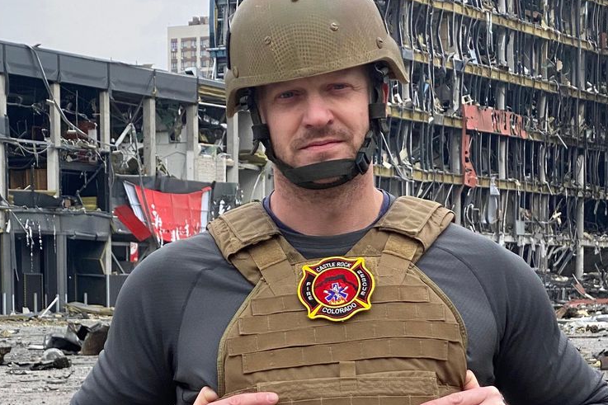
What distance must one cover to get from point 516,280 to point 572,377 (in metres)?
0.24

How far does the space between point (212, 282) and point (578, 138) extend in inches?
2947

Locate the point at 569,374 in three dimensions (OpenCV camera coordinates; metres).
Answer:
(0.54, 0.35, 2.65)

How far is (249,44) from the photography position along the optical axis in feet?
8.78

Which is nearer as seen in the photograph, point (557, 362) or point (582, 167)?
point (557, 362)

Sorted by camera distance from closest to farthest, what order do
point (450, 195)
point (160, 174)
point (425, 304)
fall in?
point (425, 304) → point (160, 174) → point (450, 195)

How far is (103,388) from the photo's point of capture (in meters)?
2.62

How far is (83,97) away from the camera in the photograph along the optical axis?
5098cm

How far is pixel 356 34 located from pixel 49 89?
152 feet

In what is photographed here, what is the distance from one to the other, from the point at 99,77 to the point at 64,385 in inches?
1409

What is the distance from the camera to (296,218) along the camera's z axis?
2617mm

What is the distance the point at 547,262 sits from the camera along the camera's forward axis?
71622mm

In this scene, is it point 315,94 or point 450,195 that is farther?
point 450,195

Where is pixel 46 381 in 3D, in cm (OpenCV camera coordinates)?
(-311, 216, 1582)

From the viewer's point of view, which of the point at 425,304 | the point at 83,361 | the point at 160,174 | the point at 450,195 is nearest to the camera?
the point at 425,304

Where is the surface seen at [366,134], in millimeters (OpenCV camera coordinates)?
(127, -137, 2667)

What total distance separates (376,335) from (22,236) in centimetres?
4379

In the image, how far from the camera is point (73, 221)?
155 ft

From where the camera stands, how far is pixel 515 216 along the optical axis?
70154mm

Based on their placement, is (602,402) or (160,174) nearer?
(602,402)

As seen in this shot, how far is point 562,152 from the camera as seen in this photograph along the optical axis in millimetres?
74967

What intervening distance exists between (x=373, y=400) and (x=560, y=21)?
245 ft

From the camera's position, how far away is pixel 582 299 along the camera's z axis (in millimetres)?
49981
